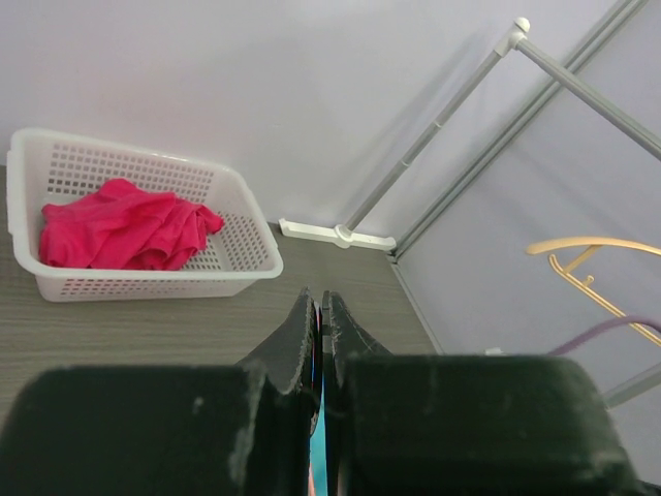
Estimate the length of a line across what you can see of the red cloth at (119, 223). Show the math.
Real size ≈ 26.9 cm
Opposite edges: (45, 221), (221, 227)
Apparent size = √((221 − 45)² + (227 − 221)²) = 176 px
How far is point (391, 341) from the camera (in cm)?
84.9
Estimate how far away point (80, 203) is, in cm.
59.8
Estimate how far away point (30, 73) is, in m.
0.54
